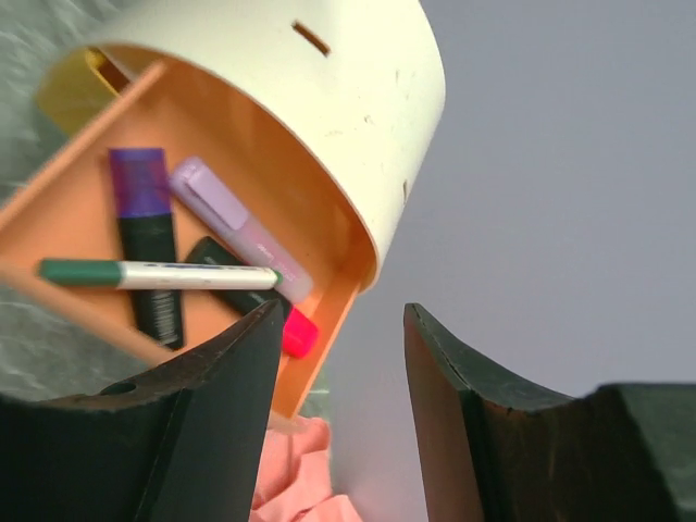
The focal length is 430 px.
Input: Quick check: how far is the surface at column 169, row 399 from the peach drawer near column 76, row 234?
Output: 6.4 inches
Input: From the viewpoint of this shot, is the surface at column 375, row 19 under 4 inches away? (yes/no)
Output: no
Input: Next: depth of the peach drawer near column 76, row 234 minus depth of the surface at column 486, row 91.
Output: -9.7 inches
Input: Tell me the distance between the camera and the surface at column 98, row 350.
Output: 14.3 inches
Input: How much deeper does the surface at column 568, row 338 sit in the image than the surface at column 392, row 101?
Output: 5.9 inches
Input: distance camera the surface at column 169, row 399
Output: 2.6 inches
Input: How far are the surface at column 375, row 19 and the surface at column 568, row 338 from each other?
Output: 13.0 inches
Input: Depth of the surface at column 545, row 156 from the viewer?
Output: 16.1 inches
